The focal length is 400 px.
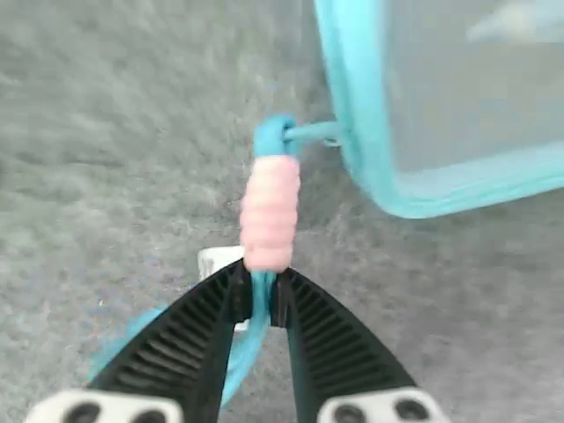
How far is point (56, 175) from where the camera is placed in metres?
0.167

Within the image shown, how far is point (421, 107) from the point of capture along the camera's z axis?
0.153 meters

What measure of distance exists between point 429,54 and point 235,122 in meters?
0.077

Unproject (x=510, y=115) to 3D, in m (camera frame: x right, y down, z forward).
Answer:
(0.085, -0.038, 0.154)

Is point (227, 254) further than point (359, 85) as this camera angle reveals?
Yes

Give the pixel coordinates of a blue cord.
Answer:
(273, 133)

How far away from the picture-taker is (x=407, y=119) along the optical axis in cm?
15.5

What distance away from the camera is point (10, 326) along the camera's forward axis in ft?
0.655

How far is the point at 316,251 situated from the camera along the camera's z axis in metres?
0.181

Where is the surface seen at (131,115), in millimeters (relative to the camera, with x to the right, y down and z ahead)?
(-62, -38, 156)

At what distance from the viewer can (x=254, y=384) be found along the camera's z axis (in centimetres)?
20.8

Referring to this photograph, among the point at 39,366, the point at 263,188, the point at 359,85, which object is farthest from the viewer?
the point at 39,366

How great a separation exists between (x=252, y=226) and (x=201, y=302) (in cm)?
3.1

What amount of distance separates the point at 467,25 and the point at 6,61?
16.8cm

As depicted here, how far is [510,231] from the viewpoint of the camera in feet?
0.578

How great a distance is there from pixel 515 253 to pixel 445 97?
81 millimetres

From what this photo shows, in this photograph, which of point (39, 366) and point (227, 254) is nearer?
point (227, 254)

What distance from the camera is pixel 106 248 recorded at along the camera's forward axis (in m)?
0.181
